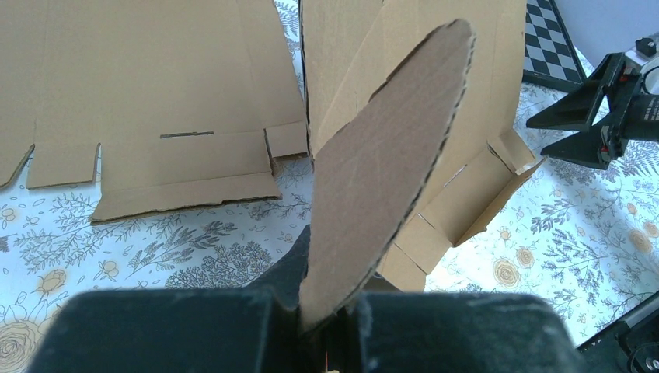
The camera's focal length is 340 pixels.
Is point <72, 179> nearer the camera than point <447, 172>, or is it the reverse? point <72, 179>
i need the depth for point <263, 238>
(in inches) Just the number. 14.3
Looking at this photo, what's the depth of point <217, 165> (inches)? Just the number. 15.0
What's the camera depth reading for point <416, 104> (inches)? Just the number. 2.6
